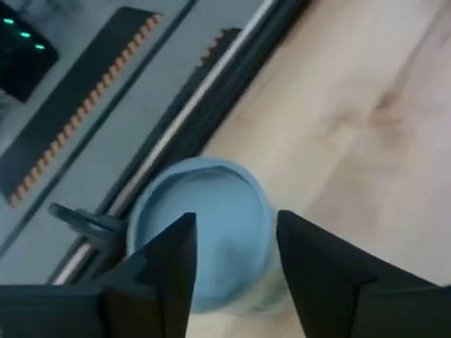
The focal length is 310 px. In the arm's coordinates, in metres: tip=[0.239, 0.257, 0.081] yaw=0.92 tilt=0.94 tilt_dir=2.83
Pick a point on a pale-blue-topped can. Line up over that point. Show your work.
Pale-blue-topped can: at (204, 230)
Where the gripper would land: (248, 236)
Error right in the picture ≈ -0.020 m
Error up in the picture ≈ 0.006 m
Picture right, in the arm's axes = (cos(yaw), sin(yaw)) = (cos(0.92), sin(0.92)) = (0.606, 0.796)
Picture up, in the arm's axes = (-sin(yaw), cos(yaw)) = (-0.796, 0.606)
Move = error right × picture right + error up × picture up = -0.020 × (0.606, 0.796) + 0.006 × (-0.796, 0.606) = (-0.017, -0.012) m
Goal = tip + move = (0.239, 0.257) + (-0.017, -0.012) = (0.222, 0.245) m
Distance to move = √((-0.017)² + (-0.012)²) = 0.021 m
Already lined up (within 0.02 m)? 0.021 ≥ 0.02, so no
